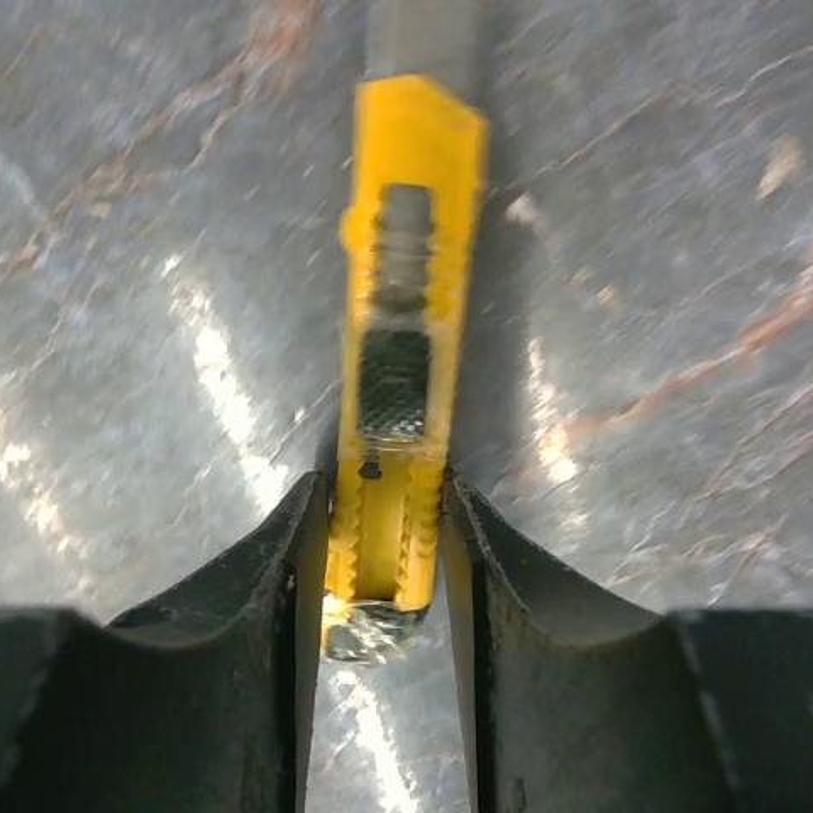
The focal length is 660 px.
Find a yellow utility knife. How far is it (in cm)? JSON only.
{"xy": [420, 127], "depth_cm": 11.3}
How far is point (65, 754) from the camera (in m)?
0.03
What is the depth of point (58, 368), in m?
0.15
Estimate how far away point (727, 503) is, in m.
0.15
